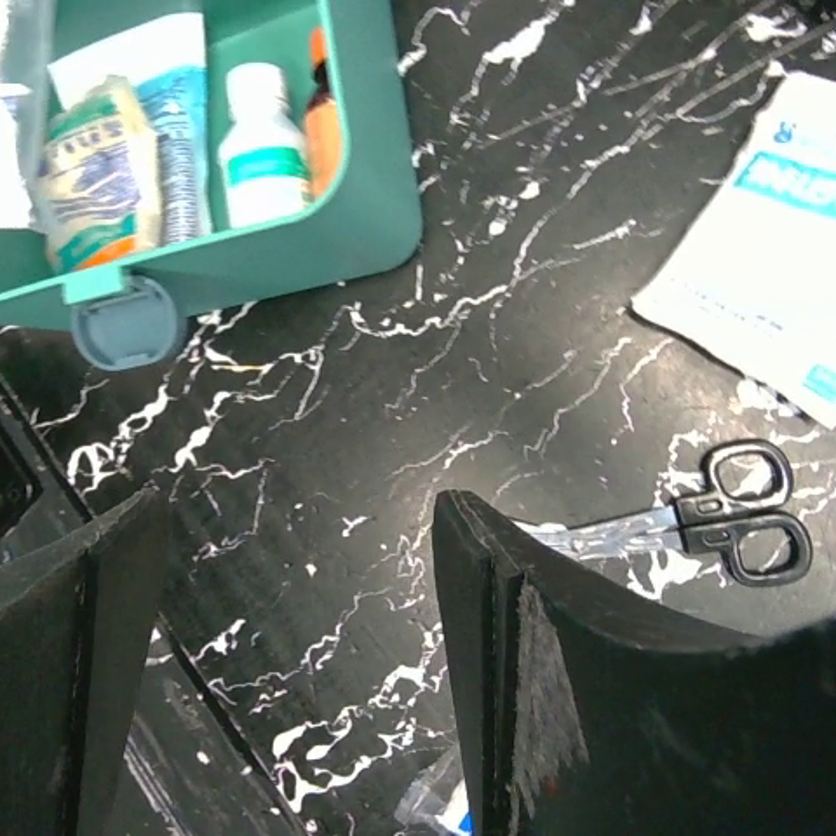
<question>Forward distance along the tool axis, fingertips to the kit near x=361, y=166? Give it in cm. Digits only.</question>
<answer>13.1</answer>
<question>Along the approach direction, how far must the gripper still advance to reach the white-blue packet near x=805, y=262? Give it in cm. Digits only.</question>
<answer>13.2</answer>
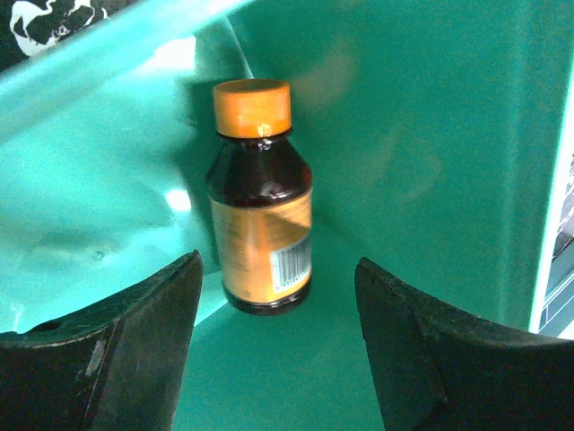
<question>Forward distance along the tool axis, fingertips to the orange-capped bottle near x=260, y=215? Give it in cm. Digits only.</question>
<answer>0.8</answer>
